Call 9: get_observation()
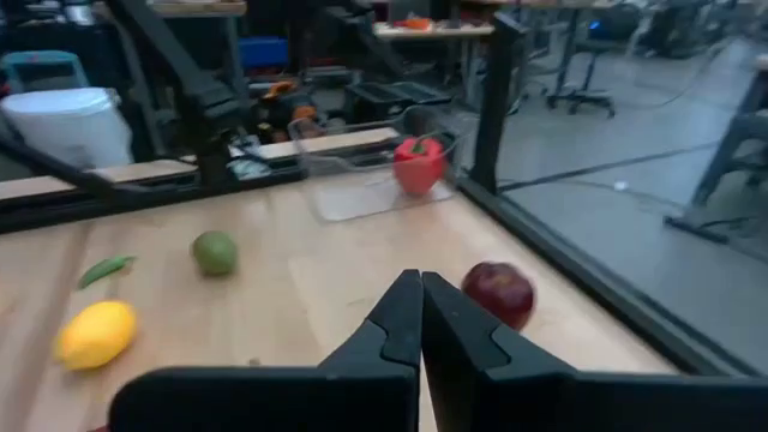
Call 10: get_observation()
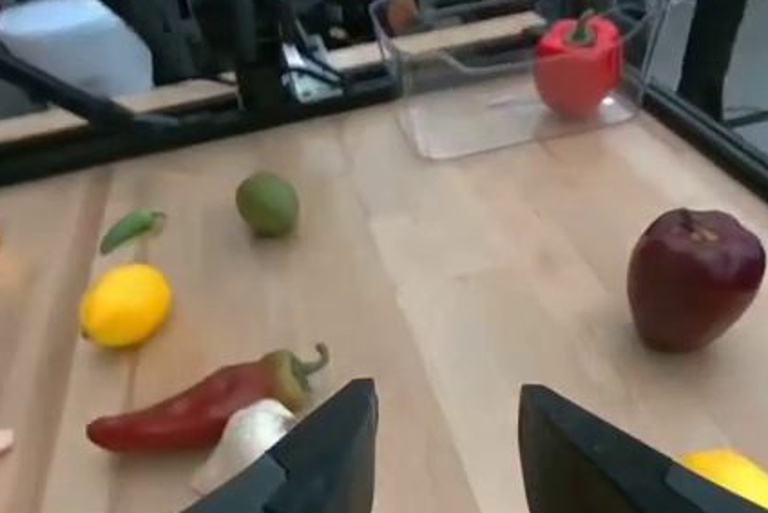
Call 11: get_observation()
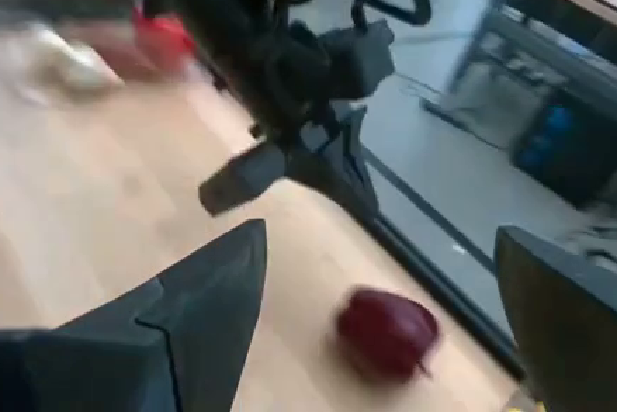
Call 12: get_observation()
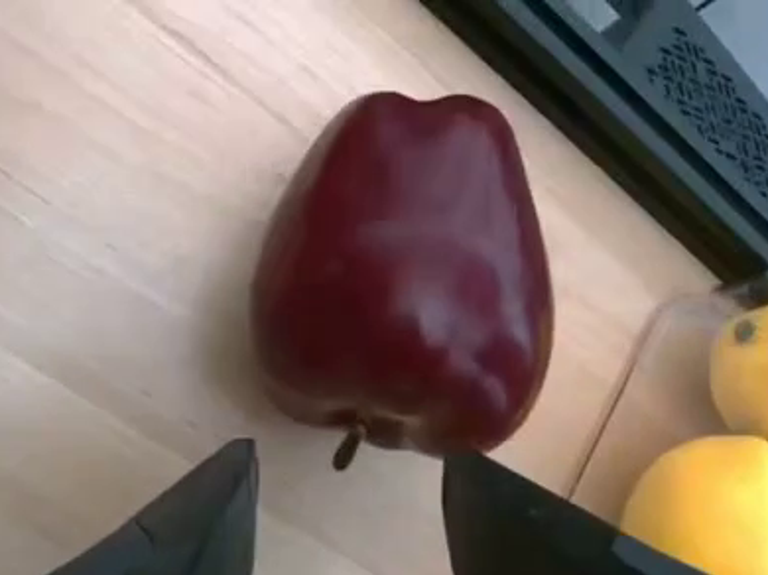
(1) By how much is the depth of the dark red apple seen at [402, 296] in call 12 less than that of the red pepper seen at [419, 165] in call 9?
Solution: 45.7 centimetres
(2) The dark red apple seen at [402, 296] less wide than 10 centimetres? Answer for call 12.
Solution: Yep
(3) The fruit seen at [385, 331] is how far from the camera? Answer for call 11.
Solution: 35.5 centimetres
